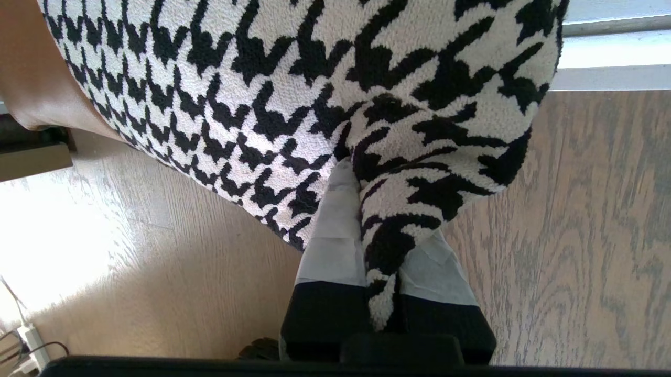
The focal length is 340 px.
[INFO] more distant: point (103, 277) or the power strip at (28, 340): The power strip at (28, 340)
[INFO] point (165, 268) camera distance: 0.623 metres
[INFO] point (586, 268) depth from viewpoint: 0.302 metres
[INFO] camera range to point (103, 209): 0.653 metres
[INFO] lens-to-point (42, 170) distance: 0.618 metres
